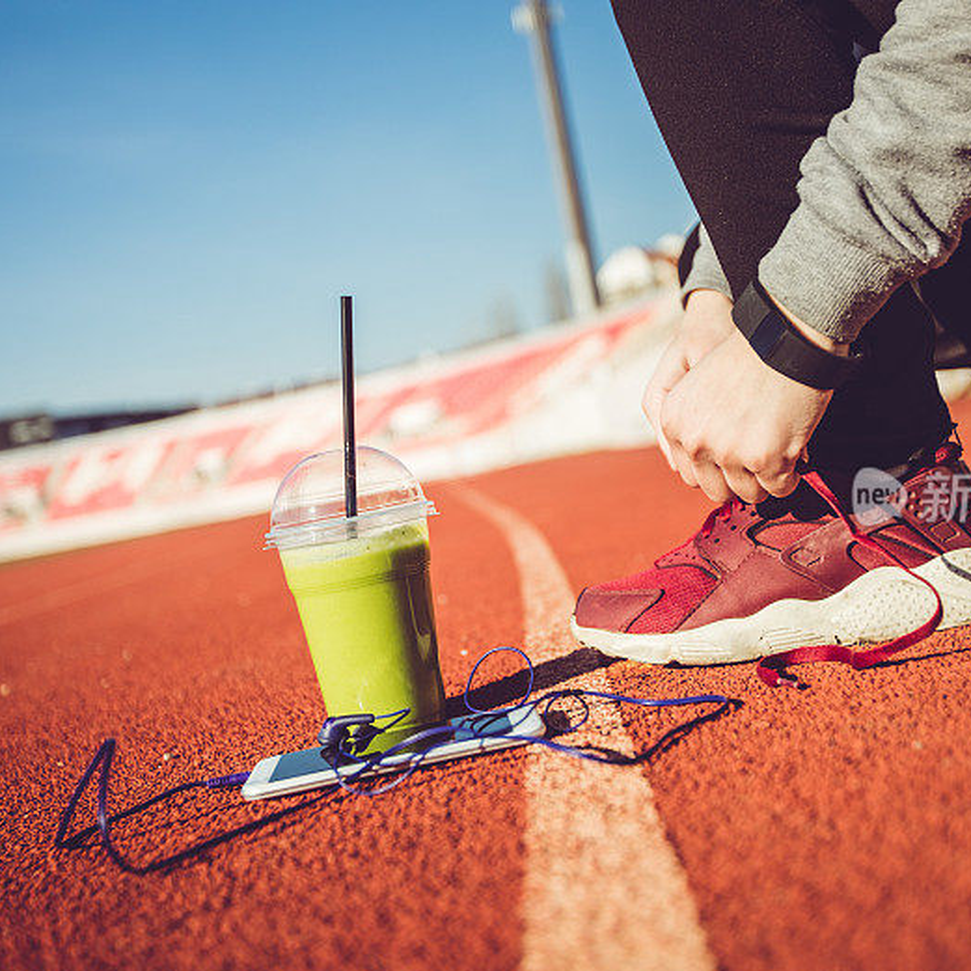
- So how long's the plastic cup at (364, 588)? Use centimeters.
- 14.4 cm
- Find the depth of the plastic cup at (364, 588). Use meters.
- 0.451 m
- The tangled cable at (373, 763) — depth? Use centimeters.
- 44.1 cm
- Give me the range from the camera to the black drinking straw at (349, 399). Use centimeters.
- 46.8 cm
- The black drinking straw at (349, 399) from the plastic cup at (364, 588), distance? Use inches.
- 3.7 in
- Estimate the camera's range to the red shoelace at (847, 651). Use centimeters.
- 46.4 cm
